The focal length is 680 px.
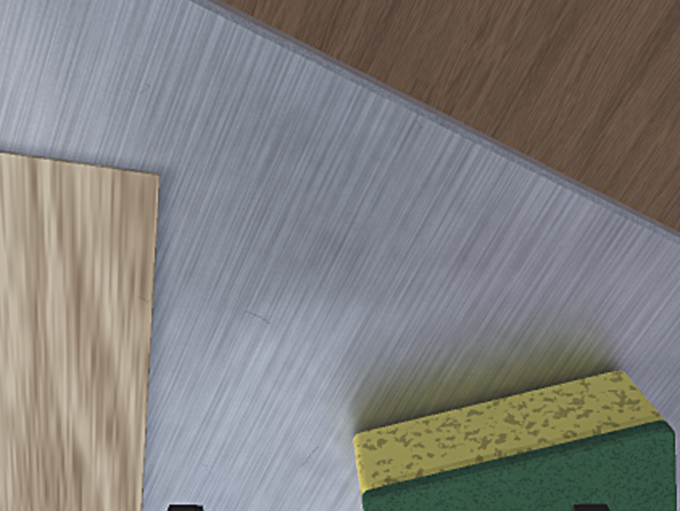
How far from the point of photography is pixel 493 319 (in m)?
0.237

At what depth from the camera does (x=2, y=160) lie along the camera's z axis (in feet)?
0.666

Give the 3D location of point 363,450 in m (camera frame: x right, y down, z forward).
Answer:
(0.008, 0.069, 0.238)

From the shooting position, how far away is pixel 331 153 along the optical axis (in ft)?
0.694

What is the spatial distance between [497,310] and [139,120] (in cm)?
13.1

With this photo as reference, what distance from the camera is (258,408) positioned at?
0.244 metres

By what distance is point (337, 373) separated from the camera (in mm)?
240

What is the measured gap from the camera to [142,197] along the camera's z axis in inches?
8.26

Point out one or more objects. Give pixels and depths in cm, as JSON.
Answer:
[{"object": "sponge", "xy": [513, 495], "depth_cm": 21.8}]

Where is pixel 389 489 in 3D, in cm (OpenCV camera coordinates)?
(1.6, 7.6, 21.7)

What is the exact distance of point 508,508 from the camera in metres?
0.220

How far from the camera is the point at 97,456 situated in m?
0.244
